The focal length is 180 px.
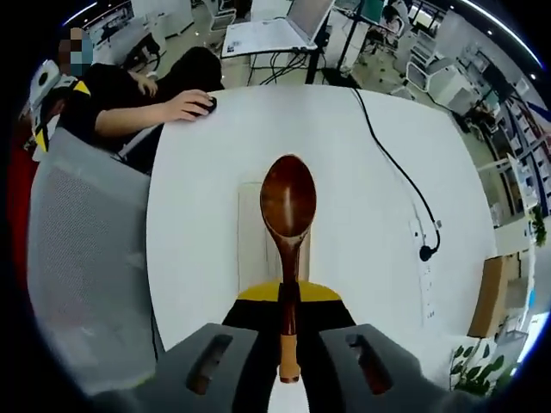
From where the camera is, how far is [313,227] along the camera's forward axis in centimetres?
32.9

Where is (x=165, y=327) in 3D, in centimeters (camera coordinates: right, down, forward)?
(-23.2, 24.6, 23.3)

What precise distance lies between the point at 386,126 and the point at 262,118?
36.1 cm

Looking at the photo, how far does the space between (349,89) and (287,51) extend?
0.784 feet

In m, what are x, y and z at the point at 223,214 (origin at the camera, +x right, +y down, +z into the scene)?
(-0.113, 0.024, 0.323)

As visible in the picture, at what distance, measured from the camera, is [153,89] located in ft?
1.682

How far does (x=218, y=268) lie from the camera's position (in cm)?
28.9

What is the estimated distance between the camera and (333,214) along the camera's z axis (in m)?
0.341

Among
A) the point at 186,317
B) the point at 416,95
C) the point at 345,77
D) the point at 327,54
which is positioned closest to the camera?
the point at 186,317

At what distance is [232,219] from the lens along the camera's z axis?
32.2 cm

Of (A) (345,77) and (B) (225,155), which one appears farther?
(A) (345,77)

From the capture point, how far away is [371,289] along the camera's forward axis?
0.967 ft

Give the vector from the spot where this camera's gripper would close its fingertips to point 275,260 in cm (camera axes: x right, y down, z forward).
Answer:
(-2.7, 4.6, 17.5)

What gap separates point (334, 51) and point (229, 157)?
6.336 ft

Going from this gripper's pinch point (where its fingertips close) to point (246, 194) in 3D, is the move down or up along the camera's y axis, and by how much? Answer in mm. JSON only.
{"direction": "up", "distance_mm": 68}

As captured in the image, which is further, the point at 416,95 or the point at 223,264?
the point at 416,95

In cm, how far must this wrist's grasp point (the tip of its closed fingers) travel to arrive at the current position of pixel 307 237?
18.4

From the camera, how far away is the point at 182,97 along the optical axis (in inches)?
13.84

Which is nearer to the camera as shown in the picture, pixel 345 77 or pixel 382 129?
pixel 382 129

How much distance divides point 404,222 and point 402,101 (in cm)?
50.7

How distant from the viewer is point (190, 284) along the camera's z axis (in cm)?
27.3

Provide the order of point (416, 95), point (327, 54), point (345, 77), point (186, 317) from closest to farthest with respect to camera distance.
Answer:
point (186, 317) < point (327, 54) < point (345, 77) < point (416, 95)

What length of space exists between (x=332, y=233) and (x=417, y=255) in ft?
0.729

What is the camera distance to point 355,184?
14.49 inches

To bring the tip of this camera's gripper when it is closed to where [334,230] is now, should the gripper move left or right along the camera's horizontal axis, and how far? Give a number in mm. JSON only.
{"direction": "right", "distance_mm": 82}

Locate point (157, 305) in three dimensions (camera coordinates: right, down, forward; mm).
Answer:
(-250, 205, 247)

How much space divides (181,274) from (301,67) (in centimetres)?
233.8
